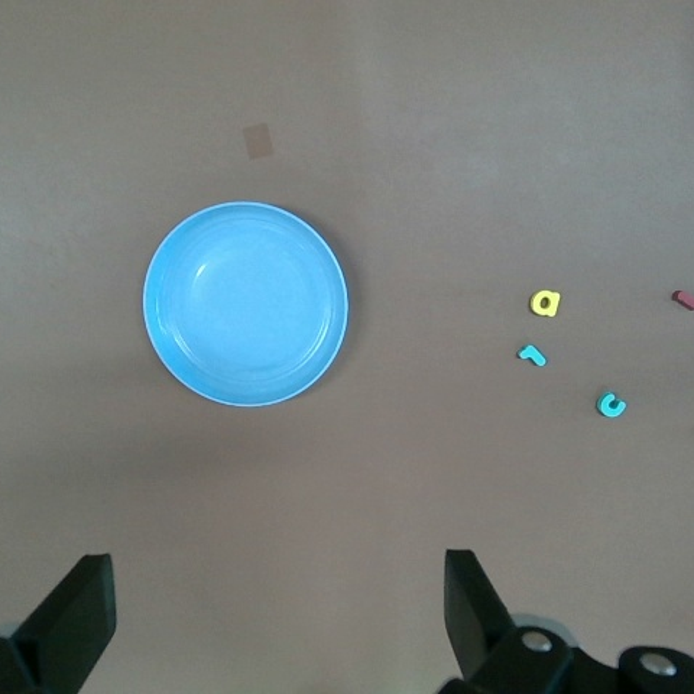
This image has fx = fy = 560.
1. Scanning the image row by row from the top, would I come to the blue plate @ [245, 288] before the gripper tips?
Yes.
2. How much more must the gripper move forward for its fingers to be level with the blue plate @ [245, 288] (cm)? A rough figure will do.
The blue plate @ [245, 288] is 40 centimetres ahead.
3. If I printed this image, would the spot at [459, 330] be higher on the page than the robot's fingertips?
Yes.
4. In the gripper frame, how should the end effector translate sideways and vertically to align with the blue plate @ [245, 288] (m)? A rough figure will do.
Move the gripper 0.06 metres to the left and 0.09 metres up.
